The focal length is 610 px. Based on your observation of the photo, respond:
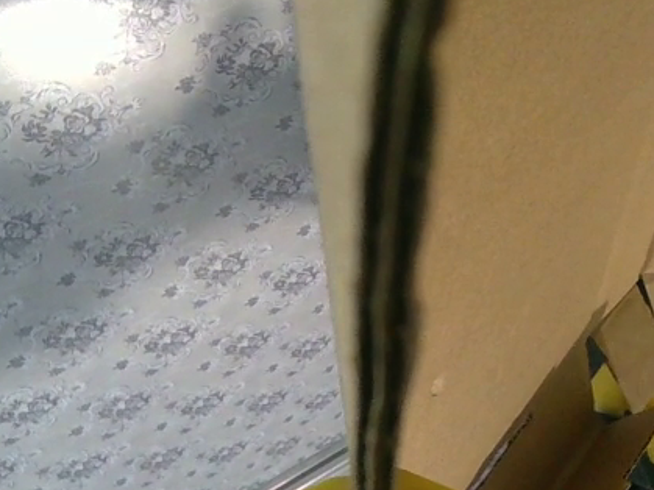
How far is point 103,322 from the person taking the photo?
51.0cm

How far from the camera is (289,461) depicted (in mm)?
818

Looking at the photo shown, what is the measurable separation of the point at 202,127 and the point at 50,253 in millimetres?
142

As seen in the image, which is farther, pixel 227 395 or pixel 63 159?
pixel 227 395

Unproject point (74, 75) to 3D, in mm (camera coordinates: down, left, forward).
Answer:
(-103, 153, 382)

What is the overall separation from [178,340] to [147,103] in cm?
23.9

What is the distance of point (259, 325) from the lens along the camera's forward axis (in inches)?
24.11

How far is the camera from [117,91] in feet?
1.316

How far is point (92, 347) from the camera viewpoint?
0.520 metres

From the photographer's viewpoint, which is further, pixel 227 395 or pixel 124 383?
pixel 227 395

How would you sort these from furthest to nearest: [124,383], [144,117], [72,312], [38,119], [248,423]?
[248,423] → [124,383] → [72,312] → [144,117] → [38,119]

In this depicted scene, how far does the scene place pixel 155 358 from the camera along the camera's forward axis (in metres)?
0.566

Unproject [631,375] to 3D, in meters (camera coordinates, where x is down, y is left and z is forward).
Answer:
(0.060, -0.141, 0.271)

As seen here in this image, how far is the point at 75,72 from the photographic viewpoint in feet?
1.250

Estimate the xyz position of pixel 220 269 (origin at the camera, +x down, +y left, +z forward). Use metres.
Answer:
(0.022, 0.093, 0.540)

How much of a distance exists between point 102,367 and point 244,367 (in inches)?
5.95

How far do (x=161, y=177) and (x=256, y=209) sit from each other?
0.091m

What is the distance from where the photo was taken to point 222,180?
19.06 inches

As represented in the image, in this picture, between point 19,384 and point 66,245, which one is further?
point 19,384

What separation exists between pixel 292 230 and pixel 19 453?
0.319m

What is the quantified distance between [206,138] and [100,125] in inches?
2.95

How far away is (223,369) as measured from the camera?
24.69 inches

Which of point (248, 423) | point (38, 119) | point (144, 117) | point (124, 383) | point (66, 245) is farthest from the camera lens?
point (248, 423)
